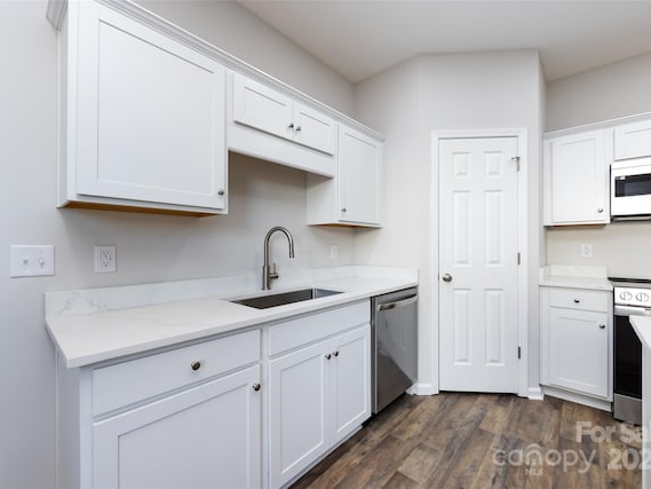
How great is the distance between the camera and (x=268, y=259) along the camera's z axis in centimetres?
209

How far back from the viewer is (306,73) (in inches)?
102

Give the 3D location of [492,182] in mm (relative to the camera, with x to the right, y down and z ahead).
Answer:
(1299, -480, 2540)

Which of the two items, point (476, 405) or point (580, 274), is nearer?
point (476, 405)

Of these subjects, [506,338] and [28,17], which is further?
[506,338]

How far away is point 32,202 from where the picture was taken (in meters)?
1.32

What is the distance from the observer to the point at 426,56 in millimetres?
2615

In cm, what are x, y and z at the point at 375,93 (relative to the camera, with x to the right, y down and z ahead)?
(45, -135, 294)

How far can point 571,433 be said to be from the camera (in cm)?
202

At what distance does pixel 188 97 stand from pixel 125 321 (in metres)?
0.97

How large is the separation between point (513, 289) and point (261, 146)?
83.3 inches

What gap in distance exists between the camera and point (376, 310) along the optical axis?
6.88 ft

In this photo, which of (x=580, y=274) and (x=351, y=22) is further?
(x=580, y=274)

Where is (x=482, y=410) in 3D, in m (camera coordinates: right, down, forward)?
(1.11, 1.17, 2.31)

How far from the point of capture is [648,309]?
208cm

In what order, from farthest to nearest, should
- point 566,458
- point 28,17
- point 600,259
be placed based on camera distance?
point 600,259 > point 566,458 > point 28,17

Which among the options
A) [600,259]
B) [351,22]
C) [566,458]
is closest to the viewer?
[566,458]

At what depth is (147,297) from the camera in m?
1.59

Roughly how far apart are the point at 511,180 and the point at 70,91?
2.70 metres

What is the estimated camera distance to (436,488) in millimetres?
1569

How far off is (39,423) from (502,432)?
7.88ft

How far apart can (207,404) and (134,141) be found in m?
1.04

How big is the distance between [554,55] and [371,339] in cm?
266
